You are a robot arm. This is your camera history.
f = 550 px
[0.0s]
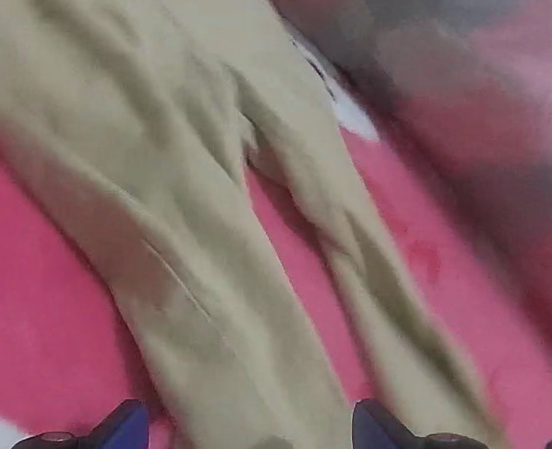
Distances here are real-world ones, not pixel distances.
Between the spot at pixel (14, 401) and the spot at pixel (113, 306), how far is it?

Approx. 0.060 metres

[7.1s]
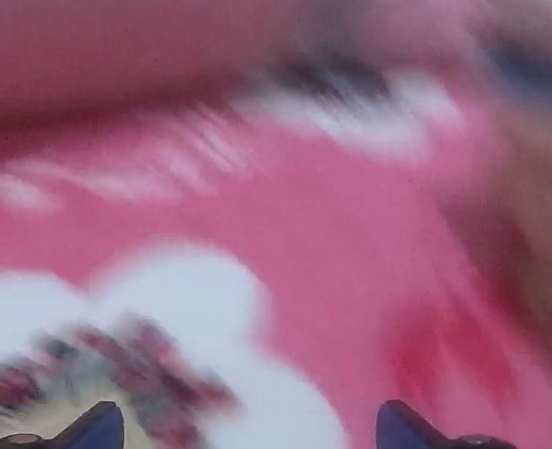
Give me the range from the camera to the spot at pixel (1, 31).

Approx. 0.319 metres

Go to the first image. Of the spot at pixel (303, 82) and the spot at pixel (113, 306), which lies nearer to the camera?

The spot at pixel (113, 306)

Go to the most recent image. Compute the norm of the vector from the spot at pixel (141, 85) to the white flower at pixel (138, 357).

Approx. 0.250 metres

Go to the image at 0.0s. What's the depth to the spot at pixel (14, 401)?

Approx. 0.145 metres

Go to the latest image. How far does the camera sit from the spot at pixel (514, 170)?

Approx. 0.310 metres

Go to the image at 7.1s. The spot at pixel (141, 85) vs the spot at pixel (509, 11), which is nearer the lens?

The spot at pixel (509, 11)

